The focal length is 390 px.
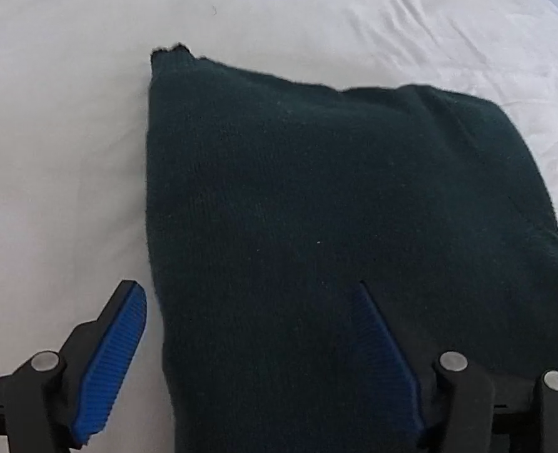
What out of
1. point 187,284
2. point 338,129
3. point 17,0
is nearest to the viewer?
point 187,284

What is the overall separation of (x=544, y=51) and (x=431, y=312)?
0.49 meters

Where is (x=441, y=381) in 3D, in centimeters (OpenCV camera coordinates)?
(3.5, 3.3, 7.2)

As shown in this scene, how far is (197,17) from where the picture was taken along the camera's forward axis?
312 mm

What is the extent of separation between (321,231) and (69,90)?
21.0 centimetres

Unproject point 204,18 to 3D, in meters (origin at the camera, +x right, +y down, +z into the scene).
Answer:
(-0.067, -0.192, 0.314)

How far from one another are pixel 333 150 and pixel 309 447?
128mm

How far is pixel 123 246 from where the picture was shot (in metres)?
0.18

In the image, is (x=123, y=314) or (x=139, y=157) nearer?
(x=123, y=314)

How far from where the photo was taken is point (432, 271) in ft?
0.51

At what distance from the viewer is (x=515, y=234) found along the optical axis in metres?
0.17

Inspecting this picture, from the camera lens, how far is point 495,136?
0.21 meters

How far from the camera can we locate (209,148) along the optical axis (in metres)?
0.17

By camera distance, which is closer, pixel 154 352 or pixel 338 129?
pixel 154 352

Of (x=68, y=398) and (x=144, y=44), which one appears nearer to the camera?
(x=68, y=398)

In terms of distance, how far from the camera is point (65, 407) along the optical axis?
63mm

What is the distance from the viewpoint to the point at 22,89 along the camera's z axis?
9.07 inches

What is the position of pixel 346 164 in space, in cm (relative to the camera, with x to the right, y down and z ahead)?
(3.1, -2.8, 17.5)

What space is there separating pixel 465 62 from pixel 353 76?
5.78 inches

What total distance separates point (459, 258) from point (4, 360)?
210 millimetres

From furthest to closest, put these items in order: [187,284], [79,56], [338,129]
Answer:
[79,56], [338,129], [187,284]

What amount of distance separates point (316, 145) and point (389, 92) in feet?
0.26

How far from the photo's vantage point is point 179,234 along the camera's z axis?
0.15m
